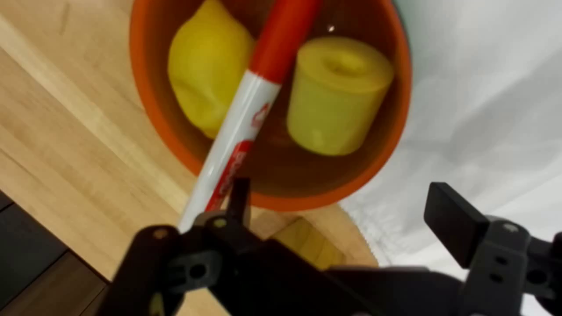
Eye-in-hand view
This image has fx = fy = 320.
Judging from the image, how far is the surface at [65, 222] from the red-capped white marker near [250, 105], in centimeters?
The distance separating the surface at [65, 222] and the red-capped white marker near [250, 105] is roughly 31.3 centimeters.
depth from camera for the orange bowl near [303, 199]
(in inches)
The orange bowl near [303, 199] sits 6.3 inches from the camera.
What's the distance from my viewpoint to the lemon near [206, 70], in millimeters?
The estimated depth of the lemon near [206, 70] from the camera is 137 millimeters.
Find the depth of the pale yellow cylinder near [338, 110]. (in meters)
Measured from the camera, the pale yellow cylinder near [338, 110] is 0.128 meters away.
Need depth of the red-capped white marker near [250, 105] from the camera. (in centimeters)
In camera coordinates, the red-capped white marker near [250, 105] has a depth of 12.9 centimeters.
